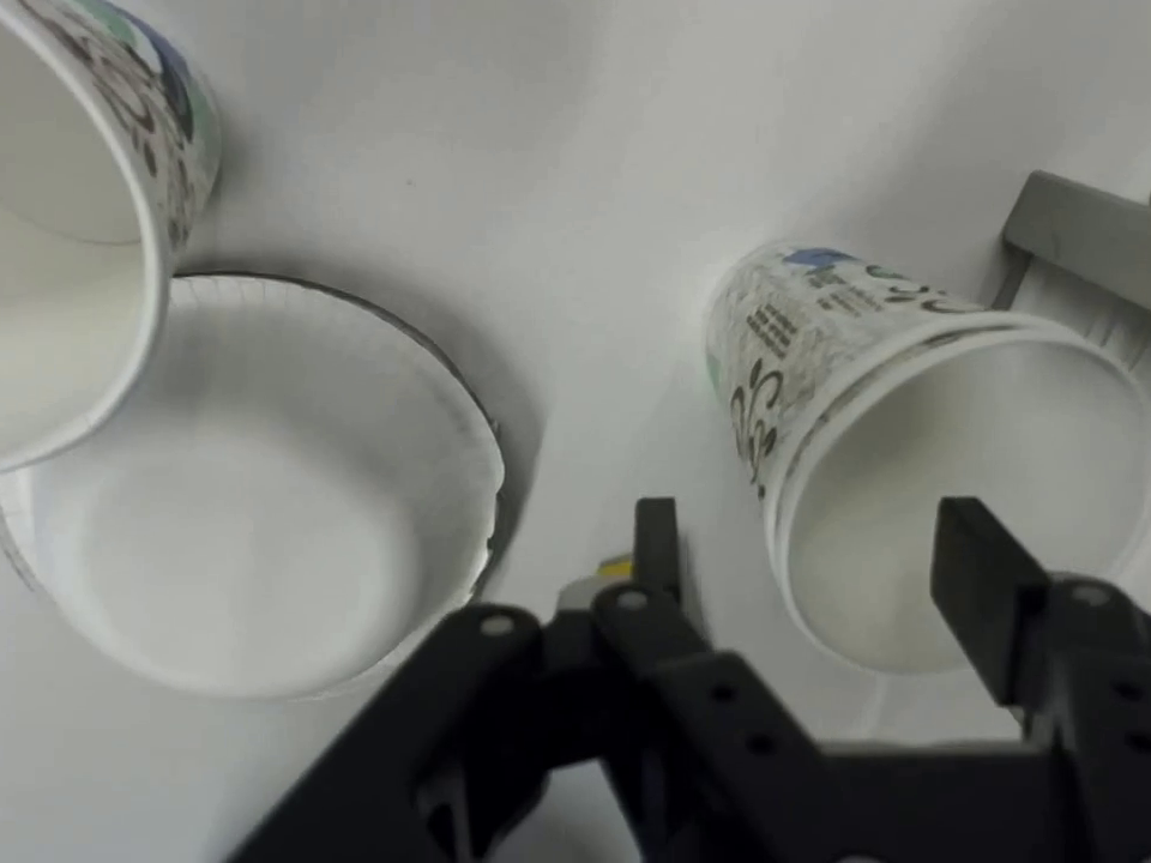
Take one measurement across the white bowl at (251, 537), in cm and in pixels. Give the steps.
Physical span ≈ 12.8 cm
Edge pixels: (121, 663), (417, 335)
Span in pixels = √((417 - 121)² + (663 - 335)²) = 442 px
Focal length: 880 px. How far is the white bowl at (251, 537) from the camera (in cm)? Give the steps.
Distance = focal length × physical span / span in pixels = 880 × 12.8 / 442 = 25.5 cm
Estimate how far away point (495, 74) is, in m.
0.24
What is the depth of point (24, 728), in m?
0.31
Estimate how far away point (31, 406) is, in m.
0.16
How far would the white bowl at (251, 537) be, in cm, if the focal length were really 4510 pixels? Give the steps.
Distance = focal length × physical span / span in pixels = 4510 × 12.8 / 442 = 130.6 cm
